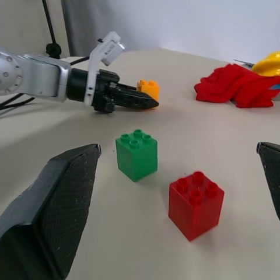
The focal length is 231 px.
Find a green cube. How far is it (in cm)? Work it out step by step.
Position in the image: (138, 154)
Edge pixels: (135, 130), (139, 179)
Size in the image = sqrt((139 - 135)**2 + (179 - 130)**2) = 49 px
Actual size ~ 5.2 cm
Distance from the camera = focal length * actual size / size in the image = 231 * 5.2 / 49 = 24.5 cm
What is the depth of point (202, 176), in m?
0.184
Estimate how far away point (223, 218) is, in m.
0.197
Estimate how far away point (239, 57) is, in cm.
72.4
